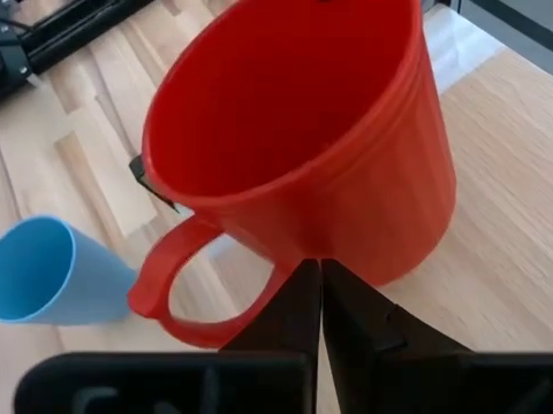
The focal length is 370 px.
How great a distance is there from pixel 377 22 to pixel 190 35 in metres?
0.431

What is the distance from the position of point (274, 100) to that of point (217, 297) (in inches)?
9.07

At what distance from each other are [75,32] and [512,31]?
1459 millimetres

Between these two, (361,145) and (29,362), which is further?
(29,362)

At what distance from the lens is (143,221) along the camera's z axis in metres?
0.388

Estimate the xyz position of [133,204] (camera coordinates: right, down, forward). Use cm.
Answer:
(-15.1, -0.3, 40.0)

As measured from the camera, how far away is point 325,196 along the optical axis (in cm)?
9.1

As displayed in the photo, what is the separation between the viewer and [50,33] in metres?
0.534

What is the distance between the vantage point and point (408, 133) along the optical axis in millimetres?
90

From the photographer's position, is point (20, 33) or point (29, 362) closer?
point (29, 362)

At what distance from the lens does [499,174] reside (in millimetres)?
175

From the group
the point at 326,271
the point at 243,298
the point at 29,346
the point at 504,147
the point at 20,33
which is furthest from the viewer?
the point at 20,33

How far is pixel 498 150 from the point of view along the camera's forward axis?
0.180 metres

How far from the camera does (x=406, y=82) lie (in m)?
0.083

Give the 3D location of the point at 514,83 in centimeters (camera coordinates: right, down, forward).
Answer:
(12.5, -6.5, 19.2)

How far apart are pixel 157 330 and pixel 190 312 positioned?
0.034 meters

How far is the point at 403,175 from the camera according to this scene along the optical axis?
9.7cm
